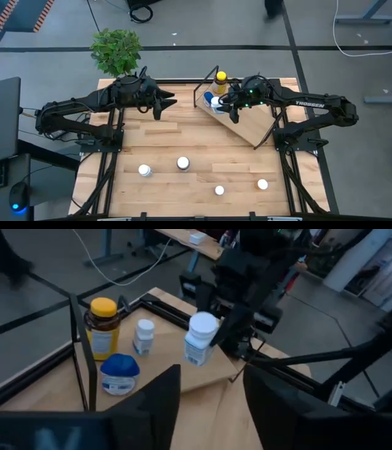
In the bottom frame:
dist the yellow cap at pixel (x=104, y=306) to the small white bottle at pixel (x=145, y=336) in centimetres?
Answer:
11
How far from the camera would you say the yellow cap at pixel (x=104, y=306) is in centimetres?
Answer:
39
Does the camera see the small white bottle at pixel (x=145, y=336) from a shorter distance than the blue-capped bottle at pixel (x=119, y=373)? Return a boolean.
Answer:
False
How far is the blue-capped bottle at pixel (x=119, y=373) away from pixel (x=71, y=258) in centimetres?
Answer:
300
Which one is closer to the lens, pixel (x=298, y=342) or pixel (x=368, y=352), in this image?
Answer:
pixel (x=368, y=352)
Please compute the straight-line distance between pixel (x=298, y=342) and pixel (x=325, y=302). Measure in centimetres.
Answer:
237
Is pixel (x=71, y=258) nearer than 400 cm to the camera or not? Return a boolean.
Answer:
True
Distance of pixel (x=55, y=277) from the lens in centimetres?
Answer:
222
